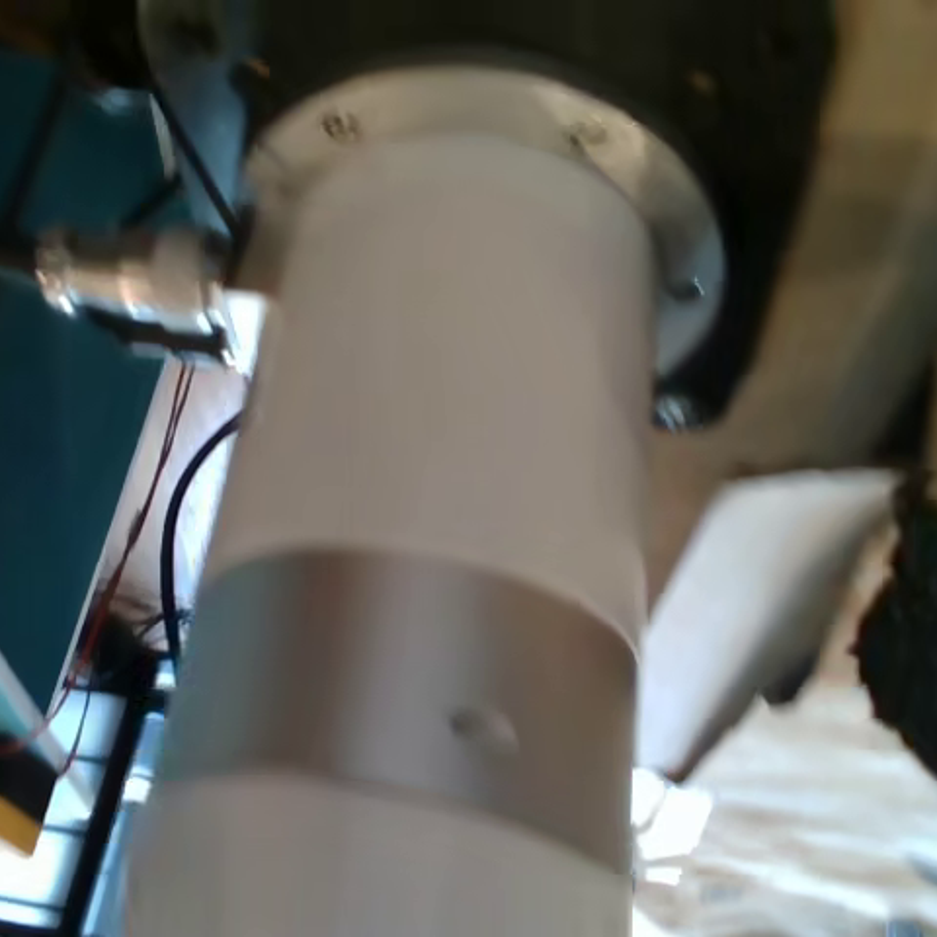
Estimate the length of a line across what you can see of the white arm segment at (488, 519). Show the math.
Actual size: about 8.2 cm
Endpoints: (223, 492), (643, 536)
Size in the image = sqrt((643 - 223)^2 + (536 - 492)^2) = 422 px
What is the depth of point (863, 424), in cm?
34.3
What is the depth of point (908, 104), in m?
0.255
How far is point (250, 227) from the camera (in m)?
0.281
